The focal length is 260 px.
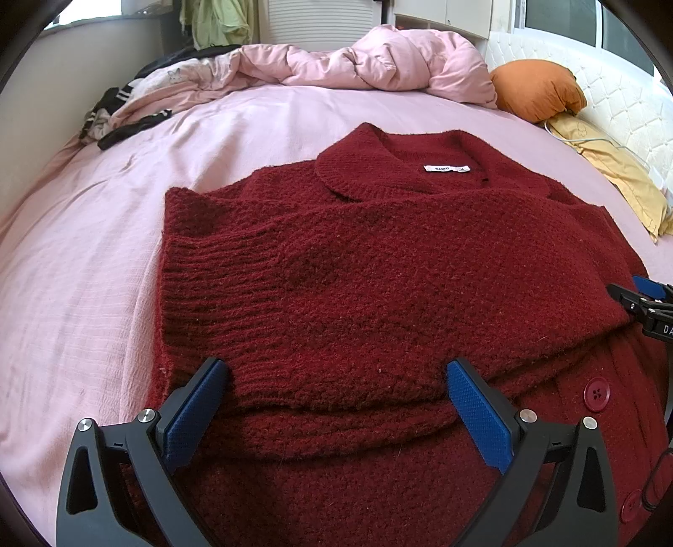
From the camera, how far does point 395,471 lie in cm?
7.8

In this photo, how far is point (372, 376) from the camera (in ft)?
0.32

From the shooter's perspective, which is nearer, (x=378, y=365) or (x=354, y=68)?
(x=378, y=365)

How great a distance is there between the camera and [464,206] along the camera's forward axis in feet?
0.50

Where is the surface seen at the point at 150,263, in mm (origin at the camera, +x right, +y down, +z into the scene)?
(-117, -14, 133)

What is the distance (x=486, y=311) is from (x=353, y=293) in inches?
2.69

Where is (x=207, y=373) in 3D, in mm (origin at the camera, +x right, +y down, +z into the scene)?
(-50, 34, 89)

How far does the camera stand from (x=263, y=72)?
0.57 metres

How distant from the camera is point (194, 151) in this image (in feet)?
0.90

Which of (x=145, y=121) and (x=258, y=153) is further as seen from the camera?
(x=145, y=121)

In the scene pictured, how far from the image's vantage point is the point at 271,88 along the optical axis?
554 mm

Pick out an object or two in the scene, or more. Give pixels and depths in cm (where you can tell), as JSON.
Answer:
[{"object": "small white tag", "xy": [446, 168], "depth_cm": 24.0}, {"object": "big red button", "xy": [597, 394]}, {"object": "red sweater", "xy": [370, 269], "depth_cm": 12.8}, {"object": "pink bed", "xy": [84, 261]}]

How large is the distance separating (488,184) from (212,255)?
252 millimetres

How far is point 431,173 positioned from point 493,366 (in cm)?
20.3

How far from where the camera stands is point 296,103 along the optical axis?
405mm

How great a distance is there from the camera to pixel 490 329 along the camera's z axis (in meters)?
0.11

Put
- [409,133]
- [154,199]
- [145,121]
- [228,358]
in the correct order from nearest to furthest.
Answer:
1. [228,358]
2. [154,199]
3. [409,133]
4. [145,121]

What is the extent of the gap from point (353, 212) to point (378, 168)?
9.3cm
